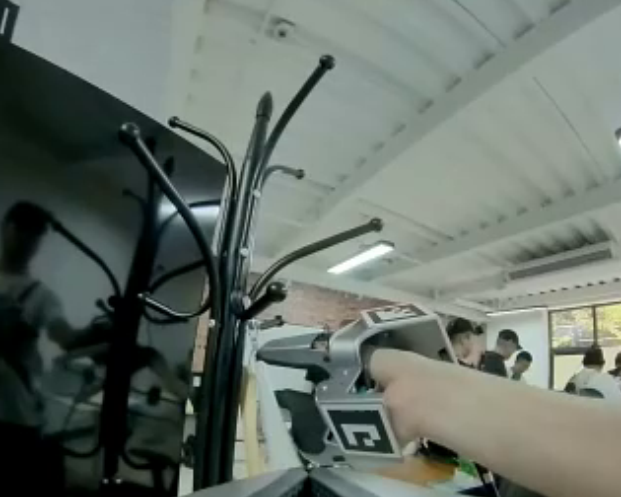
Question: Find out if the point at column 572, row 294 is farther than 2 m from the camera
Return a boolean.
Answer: True

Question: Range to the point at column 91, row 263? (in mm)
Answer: 413

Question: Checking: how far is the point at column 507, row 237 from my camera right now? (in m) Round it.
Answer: 3.00

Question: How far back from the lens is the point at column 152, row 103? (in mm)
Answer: 1993

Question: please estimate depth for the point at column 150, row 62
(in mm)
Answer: 1650

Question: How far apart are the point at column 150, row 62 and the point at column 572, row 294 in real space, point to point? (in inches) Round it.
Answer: 242

